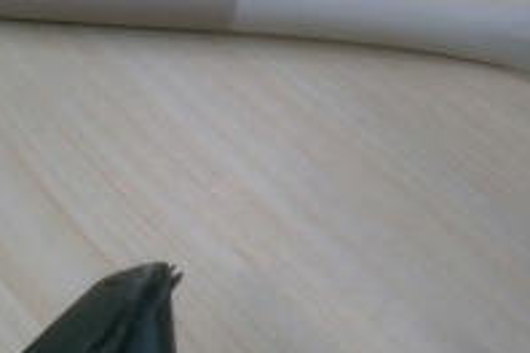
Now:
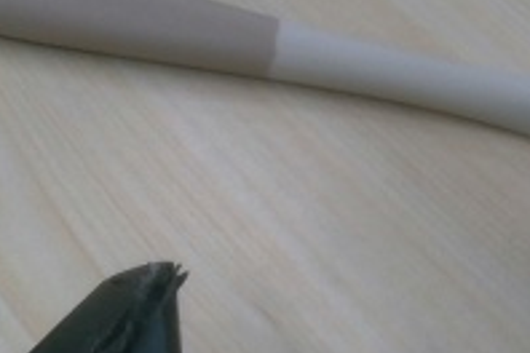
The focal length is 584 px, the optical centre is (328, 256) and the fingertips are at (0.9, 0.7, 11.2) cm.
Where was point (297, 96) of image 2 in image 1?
[263, 46]
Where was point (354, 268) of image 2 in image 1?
[330, 206]
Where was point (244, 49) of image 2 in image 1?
[206, 4]
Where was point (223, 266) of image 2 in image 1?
[198, 212]
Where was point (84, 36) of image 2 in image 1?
[47, 4]
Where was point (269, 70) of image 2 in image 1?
[232, 23]
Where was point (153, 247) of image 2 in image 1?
[129, 201]
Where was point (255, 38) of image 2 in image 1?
out of view
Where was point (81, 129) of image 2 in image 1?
[51, 95]
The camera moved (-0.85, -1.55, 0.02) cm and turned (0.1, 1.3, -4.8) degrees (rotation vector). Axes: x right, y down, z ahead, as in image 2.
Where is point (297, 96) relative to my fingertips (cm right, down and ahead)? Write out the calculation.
In image 1: (263, 46)
Lens distortion: small
Without the rotation = (263, 46) rotated by (-0.1, -1.3, 4.8) degrees = (267, 41)
Disparity in y = 41 − 96 = -55 px
Pixels from centre = 41 − 256 = -215 px
Depth = (focal length × move down − pixels from centre × move ahead) / disparity = (584 × (-1.55) − (-215) × 0.02) / (-55) = (-905.2 − (-4.3)) / (-55) = -900.9 / (-55) = 16.4 cm
Right of the camera = (x − centre x) × depth / focal length = (297 − 328) × 16.4 / 584 = -0.9 cm
Down from the camera = (y − centre y) × depth / focal length = (96 − 256) × 16.4 / 584 = -4.5 cm
Offset = (right, down, depth) − fingertips = (-0.9, -4.5, 16.4) − (0.9, 0.7, 11.2) = (-1.8, -5.2, 5.2) cm
Is that point where the fingertips would close? no
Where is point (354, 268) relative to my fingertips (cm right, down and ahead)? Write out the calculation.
In image 1: (330, 206)
Lens distortion: small
Without the rotation = (330, 206) rotated by (-0.1, -1.3, 4.8) degrees = (321, 207)
Disparity in y = 207 − 268 = -61 px
Pixels from centre = 207 − 256 = -49 px
Depth = (focal length × move down − pixels from centre × move ahead) / disparity = (584 × (-1.55) − (-49) × 0.02) / (-61) = (-905.2 − (-0.98)) / (-61) = -904.22 / (-61) = 14.8 cm
Right of the camera = (x − centre x) × depth / focal length = (354 − 328) × 14.8 / 584 = 0.7 cm
Down from the camera = (y − centre y) × depth / focal length = (268 − 256) × 14.8 / 584 = 0.3 cm
Offset = (right, down, depth) − fingertips = (0.7, 0.3, 14.8) − (0.9, 0.7, 11.2) = (-0.2, -0.4, 3.6) cm
Is that point where the fingertips would close? no
